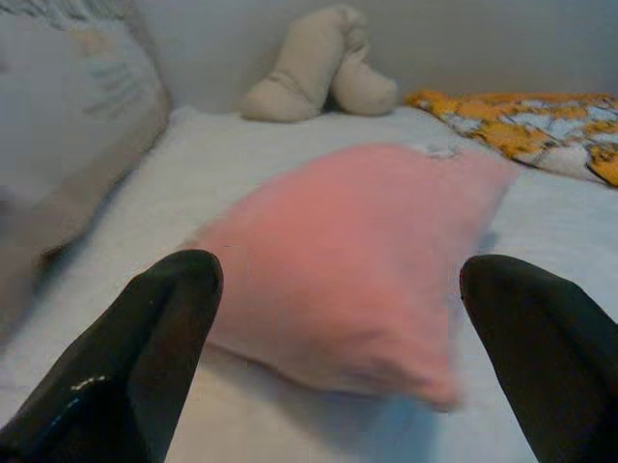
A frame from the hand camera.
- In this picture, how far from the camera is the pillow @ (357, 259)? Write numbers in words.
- two hundred fifty-one millimetres
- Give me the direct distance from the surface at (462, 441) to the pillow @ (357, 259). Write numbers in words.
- one hundred fifty-eight millimetres
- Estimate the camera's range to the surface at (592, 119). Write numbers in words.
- one thousand eighty-two millimetres
